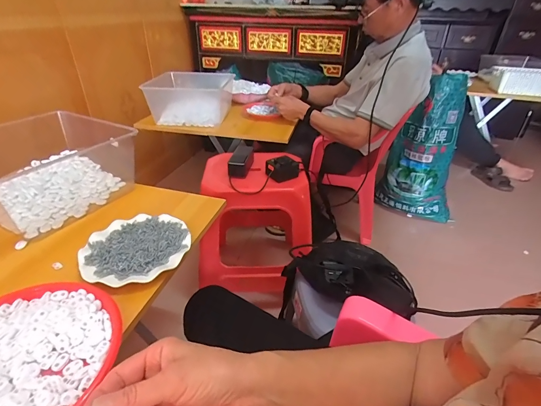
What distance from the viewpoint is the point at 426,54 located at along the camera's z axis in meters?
1.028

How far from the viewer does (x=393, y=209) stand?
1.517m

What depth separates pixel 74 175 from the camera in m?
0.759

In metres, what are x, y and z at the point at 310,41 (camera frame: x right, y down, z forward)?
(0.206, -0.837, 1.598)

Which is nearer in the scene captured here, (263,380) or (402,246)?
(263,380)

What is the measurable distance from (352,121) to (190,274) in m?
0.787

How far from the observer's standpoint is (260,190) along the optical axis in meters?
0.847

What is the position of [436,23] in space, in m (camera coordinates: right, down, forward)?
(1.031, -1.120, 1.918)

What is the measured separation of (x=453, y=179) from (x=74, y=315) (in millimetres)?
2109

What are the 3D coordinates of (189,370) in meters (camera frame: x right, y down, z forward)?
(-0.064, 0.133, 0.244)

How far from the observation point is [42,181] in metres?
0.720

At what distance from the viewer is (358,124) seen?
99.3 cm

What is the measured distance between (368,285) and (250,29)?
142.0 centimetres

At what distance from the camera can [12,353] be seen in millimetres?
383

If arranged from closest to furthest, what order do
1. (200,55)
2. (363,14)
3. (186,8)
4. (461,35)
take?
1. (363,14)
2. (186,8)
3. (200,55)
4. (461,35)

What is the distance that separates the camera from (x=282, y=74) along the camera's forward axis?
5.562ft

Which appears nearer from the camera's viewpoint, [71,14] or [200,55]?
[71,14]

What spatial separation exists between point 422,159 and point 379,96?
461 mm

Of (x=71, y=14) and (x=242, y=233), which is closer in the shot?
(x=71, y=14)

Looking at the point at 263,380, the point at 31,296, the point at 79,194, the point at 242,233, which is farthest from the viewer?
the point at 242,233

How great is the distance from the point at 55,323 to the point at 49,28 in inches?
41.06

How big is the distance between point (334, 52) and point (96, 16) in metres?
1.063

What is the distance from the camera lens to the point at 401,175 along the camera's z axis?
1444mm
